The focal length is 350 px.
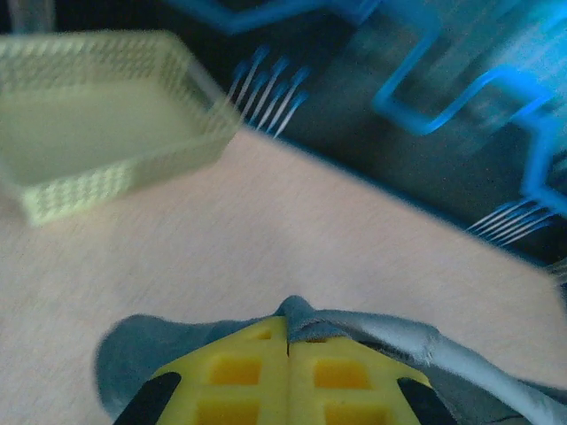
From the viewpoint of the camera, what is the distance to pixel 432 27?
489 millimetres

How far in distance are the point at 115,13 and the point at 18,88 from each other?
0.623 ft

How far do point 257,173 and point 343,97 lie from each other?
0.644ft

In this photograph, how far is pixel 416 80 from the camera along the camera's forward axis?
0.550 metres

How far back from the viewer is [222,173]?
1.799 feet

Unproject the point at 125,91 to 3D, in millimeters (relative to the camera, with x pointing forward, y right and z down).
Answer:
(545, -252, -192)

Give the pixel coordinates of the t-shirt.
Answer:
[372,332]

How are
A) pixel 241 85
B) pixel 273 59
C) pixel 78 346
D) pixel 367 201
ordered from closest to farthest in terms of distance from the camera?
1. pixel 78 346
2. pixel 273 59
3. pixel 241 85
4. pixel 367 201

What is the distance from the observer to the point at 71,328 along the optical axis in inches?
13.73

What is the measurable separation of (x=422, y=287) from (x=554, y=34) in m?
0.425

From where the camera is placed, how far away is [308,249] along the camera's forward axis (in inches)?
21.33

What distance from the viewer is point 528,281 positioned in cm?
77.4

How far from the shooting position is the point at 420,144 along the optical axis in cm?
64.1

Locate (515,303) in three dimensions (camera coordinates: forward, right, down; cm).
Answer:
(70.6, 48.0, 18.9)

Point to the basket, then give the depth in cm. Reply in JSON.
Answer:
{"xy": [98, 133], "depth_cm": 48.4}

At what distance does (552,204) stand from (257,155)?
2.032 feet

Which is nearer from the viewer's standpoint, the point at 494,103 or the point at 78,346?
the point at 78,346

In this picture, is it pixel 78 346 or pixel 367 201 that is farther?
pixel 367 201

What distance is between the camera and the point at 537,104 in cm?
55.3
